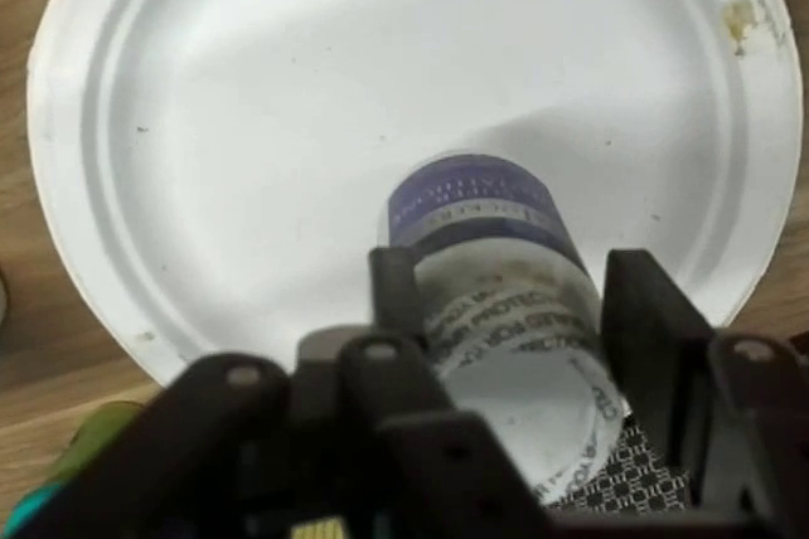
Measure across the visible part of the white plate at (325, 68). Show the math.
Real size ≈ 20.7 cm
Endpoints: (28, 99), (789, 20)
Size in pixels = sqrt((789 - 28)^2 + (99 - 20)^2) = 765 px
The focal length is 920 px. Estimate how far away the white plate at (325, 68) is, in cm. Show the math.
Depth = focal length * real size / size in pixels = 920 * 20.7 / 765 = 24.9 cm
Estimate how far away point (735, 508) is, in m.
0.105
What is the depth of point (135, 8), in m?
0.254
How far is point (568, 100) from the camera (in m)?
0.271
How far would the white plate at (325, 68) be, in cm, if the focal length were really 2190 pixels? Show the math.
Depth = focal length * real size / size in pixels = 2190 * 20.7 / 765 = 59.3 cm
